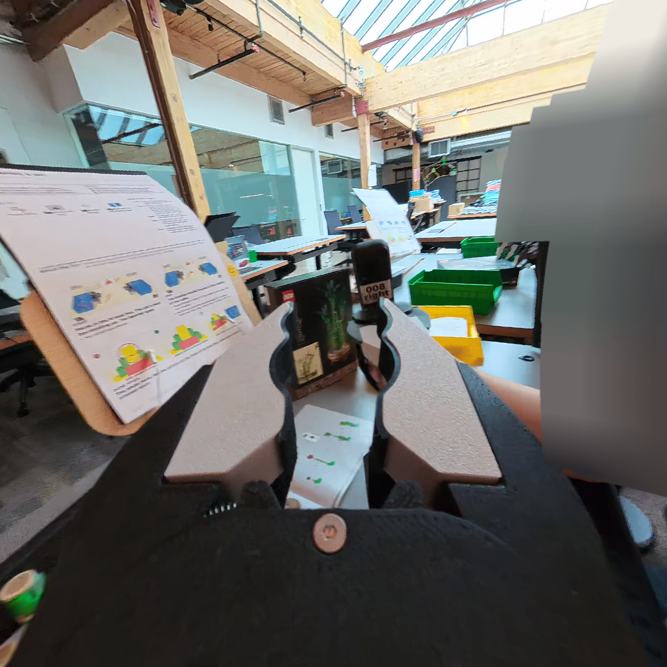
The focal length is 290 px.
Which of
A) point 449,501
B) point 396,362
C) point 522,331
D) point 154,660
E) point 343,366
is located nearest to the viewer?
point 154,660

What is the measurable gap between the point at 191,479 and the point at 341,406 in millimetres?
585

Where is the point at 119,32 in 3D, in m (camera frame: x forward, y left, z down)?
(3.380, 2.454, -3.466)

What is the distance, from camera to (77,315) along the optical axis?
1.335ft

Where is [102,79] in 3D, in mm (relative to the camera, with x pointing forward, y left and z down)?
(3276, 2564, -2828)

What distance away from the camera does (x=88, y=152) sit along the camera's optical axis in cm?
362.0

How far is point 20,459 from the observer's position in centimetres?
165.5

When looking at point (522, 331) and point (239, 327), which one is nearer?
point (239, 327)

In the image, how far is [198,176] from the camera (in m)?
3.004

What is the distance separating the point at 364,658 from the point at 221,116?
6.033m

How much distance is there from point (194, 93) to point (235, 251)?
141.45 inches

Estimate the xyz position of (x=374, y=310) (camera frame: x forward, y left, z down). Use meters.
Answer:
(0.374, -0.053, -0.030)

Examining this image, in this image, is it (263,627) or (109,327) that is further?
(109,327)

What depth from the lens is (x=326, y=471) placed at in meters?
0.479

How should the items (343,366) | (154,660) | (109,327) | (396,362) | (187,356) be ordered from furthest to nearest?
(343,366), (187,356), (109,327), (396,362), (154,660)

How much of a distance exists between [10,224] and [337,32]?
666.9 cm

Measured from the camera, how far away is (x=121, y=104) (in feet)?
11.351

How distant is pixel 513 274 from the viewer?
117.4 cm

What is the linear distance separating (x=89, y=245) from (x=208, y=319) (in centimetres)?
20.1

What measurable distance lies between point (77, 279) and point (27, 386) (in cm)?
256.2

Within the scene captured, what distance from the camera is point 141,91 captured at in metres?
3.620

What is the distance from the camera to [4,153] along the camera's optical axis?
10.084ft

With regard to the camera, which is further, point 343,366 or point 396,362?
point 343,366
